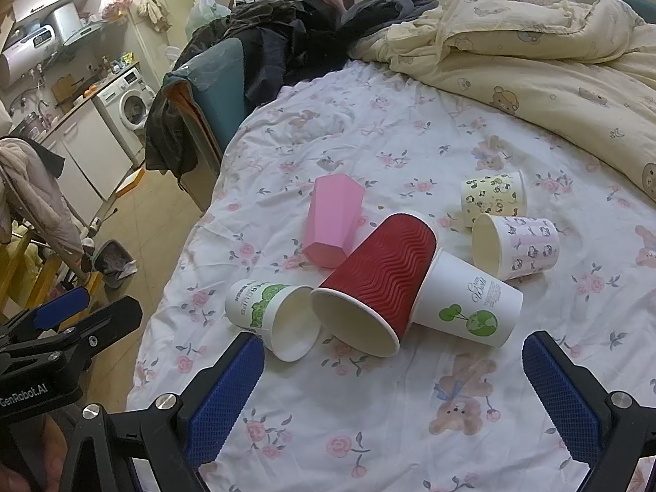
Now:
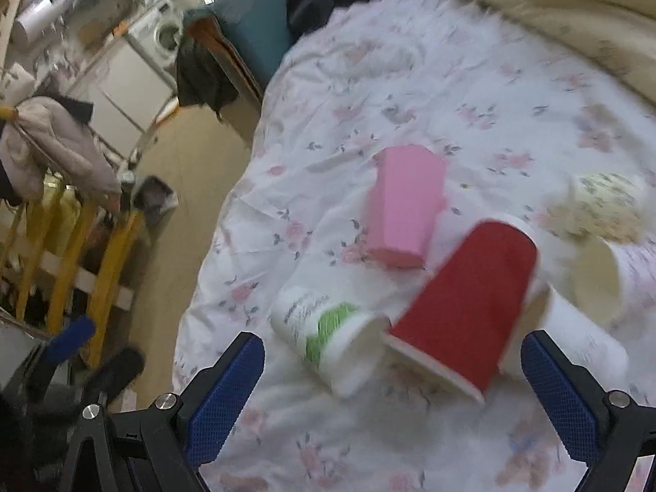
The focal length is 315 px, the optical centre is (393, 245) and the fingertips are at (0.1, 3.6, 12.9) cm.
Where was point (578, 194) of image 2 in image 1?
[465, 191]
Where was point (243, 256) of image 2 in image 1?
[204, 269]
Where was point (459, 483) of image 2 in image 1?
[395, 439]
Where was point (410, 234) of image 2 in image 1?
[335, 234]
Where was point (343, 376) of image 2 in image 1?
[284, 348]
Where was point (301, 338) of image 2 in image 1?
[248, 308]
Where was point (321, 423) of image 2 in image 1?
[266, 397]
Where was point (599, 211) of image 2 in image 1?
[481, 199]
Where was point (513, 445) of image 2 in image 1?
[441, 395]
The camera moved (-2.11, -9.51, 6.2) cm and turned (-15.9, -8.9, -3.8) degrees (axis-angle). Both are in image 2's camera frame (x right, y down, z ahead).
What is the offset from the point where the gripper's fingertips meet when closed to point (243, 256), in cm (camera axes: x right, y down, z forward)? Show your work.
Match in image 1: (204, 269)
Lens distortion: large, but it mostly cancels out here
With the camera's turn undone = (204, 269) rotated by (15.9, 8.9, 3.8) degrees = (264, 172)
Parallax in y = 172 − 256 = -84 px
Pixels from centre = 172 − 245 = -73 px
Depth = (focal length × move down − pixels from centre × move ahead) / parallax = (315 × (-9.51) − (-73) × 6.2) / (-84) = (-2995.65 − (-452.6)) / (-84) = -2543.05 / (-84) = 30.3 cm
Right of the camera ≈ -15.6 cm
Down from the camera ≈ 1.2 cm
From the fingertips = (right, down, depth) − fingertips = (-15.6, 1.2, 30.3) − (0.1, 3.6, 12.9) = (-15.7, -2.4, 17.4) cm
Between the fingers? no
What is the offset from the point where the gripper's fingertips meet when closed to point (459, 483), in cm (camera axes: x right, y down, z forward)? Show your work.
Match in image 1: (395, 439)
Lens distortion: too large to triangulate
Depth ≈ 19.0 cm
Right of the camera ≈ 5.2 cm
Down from the camera ≈ 18.7 cm
From the fingertips = (right, down, depth) − fingertips = (5.2, 18.7, 19.0) − (0.1, 3.6, 12.9) = (5.1, 15.1, 6.1) cm
Between the fingers? no
